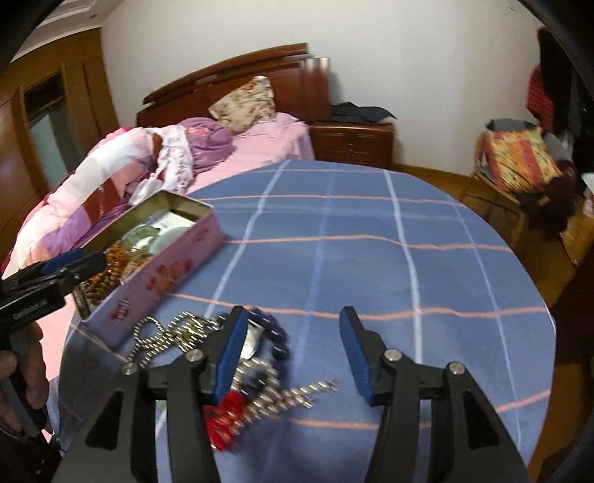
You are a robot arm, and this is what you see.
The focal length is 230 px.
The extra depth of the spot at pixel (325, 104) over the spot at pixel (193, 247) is 40.0 inches.
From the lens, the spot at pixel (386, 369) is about 2.7 inches away.
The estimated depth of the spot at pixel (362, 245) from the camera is 9.1 inches.
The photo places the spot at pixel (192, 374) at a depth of 2.6 inches.
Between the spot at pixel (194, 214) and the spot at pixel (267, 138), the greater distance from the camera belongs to the spot at pixel (267, 138).
